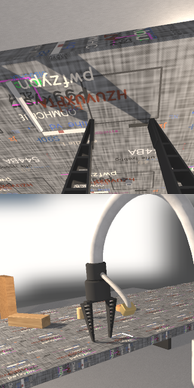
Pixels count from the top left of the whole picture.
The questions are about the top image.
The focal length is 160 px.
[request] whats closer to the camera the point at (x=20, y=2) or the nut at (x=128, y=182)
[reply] The nut at (x=128, y=182)
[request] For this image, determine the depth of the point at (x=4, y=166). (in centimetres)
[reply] 23 cm
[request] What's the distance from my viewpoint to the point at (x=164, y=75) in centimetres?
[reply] 12 cm
